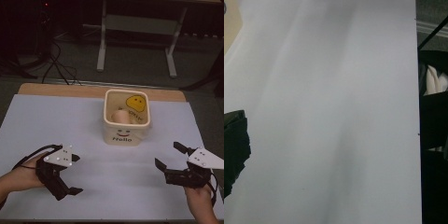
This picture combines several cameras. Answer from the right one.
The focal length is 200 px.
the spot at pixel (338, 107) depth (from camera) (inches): 9.4
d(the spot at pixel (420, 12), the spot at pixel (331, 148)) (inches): 54.4
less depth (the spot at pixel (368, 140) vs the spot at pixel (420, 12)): spot at pixel (368, 140)
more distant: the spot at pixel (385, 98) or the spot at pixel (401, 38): spot at pixel (401, 38)
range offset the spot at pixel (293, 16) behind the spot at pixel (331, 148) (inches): 3.7
